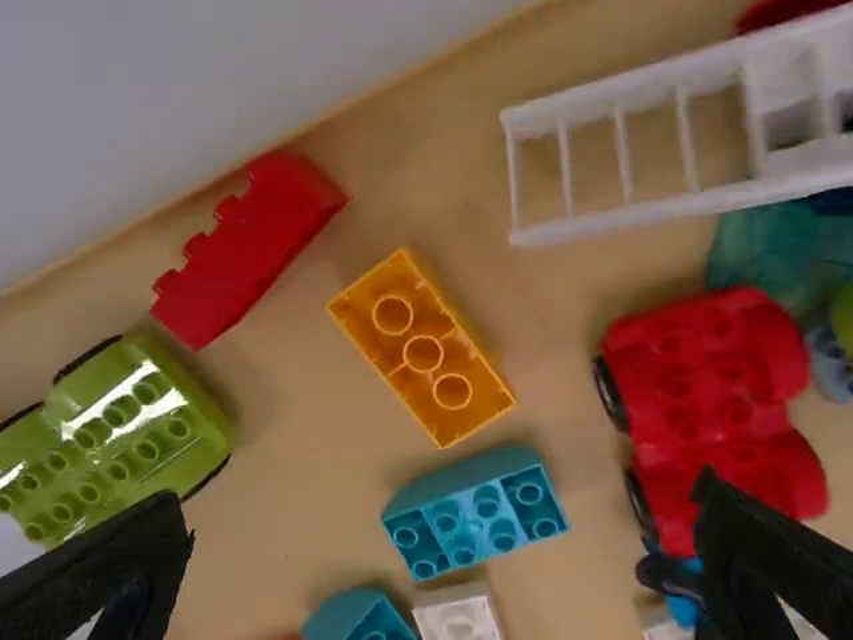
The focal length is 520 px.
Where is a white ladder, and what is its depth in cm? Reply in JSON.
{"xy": [800, 176], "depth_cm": 12.6}
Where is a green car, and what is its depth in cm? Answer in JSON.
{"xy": [112, 440], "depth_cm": 18.6}
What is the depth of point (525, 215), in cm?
17.9
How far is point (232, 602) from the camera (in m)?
0.236
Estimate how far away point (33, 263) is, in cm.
19.3
